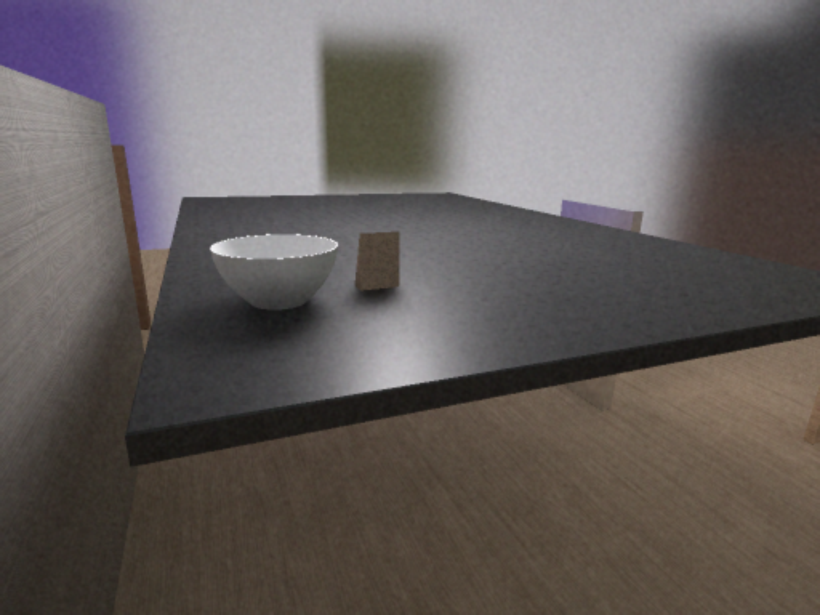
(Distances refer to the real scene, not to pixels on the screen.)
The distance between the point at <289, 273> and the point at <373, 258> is 6.5 in.
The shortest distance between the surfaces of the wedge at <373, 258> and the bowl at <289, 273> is 1.6 in.
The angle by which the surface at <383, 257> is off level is 90°.
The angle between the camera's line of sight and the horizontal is 18°.
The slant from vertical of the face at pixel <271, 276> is 19°.
